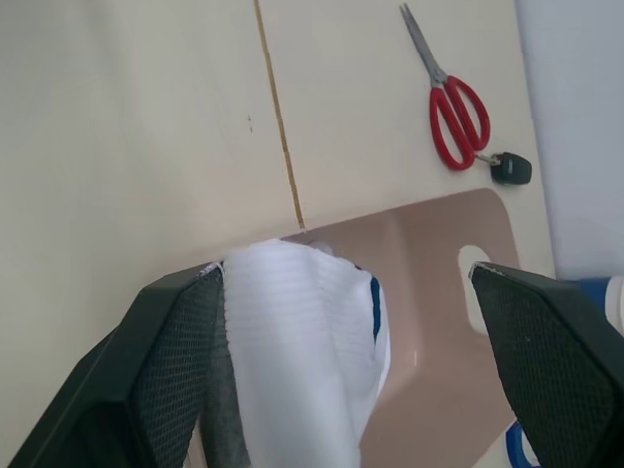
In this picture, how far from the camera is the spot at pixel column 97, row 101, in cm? 20.7 cm
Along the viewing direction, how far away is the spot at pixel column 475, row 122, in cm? 43.3 cm
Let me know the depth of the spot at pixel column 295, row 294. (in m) 0.114 m
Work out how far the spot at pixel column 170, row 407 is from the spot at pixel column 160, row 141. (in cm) 18.9 cm
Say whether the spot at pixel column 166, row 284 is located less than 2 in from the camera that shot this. No
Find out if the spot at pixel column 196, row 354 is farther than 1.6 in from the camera Yes
